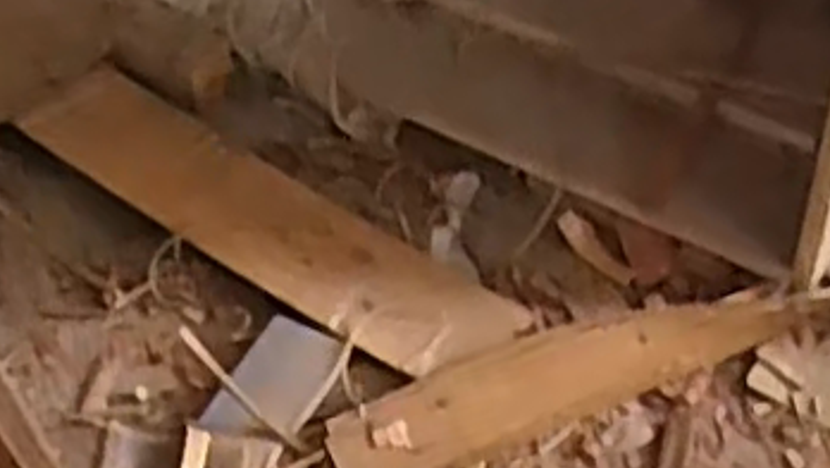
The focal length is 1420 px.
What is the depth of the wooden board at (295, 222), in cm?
100.3
